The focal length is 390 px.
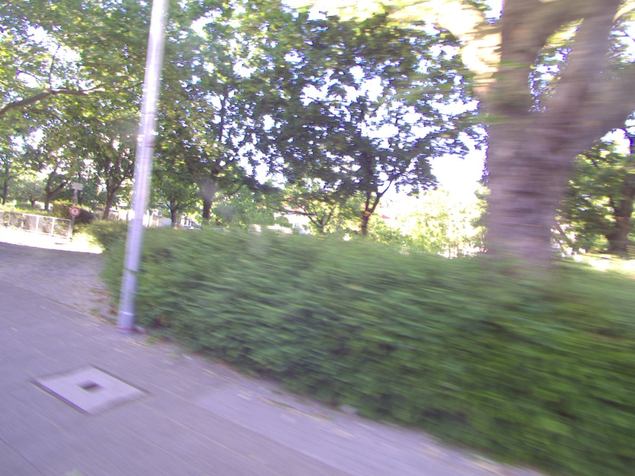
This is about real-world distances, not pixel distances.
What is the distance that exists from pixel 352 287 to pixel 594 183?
1175 centimetres

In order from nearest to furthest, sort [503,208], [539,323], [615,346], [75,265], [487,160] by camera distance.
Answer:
[615,346] → [539,323] → [503,208] → [487,160] → [75,265]

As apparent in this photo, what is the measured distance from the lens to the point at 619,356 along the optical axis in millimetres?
2659

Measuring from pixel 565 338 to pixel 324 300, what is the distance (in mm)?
1995

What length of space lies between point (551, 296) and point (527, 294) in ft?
0.68

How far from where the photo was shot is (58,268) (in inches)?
391

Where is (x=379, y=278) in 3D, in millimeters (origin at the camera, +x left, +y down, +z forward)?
(-621, 393, 3967)

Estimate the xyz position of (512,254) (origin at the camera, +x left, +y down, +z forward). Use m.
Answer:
(-1.74, 0.14, 3.55)

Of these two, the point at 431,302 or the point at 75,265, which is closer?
the point at 431,302

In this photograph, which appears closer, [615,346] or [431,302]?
[615,346]

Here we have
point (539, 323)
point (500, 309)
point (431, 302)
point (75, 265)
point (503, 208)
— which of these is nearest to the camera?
point (539, 323)

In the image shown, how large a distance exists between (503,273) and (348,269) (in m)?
1.43

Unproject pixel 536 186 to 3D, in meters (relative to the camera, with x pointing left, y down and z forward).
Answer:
(-1.89, -0.42, 3.46)

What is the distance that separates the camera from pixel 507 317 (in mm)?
3030

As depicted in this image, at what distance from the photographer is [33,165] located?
99.6 ft

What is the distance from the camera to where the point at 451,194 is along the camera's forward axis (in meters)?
73.9

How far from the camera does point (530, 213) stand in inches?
138

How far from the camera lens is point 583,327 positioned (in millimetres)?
2842

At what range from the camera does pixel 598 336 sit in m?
2.94

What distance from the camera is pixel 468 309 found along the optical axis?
10.3 feet

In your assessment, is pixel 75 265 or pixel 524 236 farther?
pixel 75 265

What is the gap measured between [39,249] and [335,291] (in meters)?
15.2

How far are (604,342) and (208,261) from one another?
13.3ft
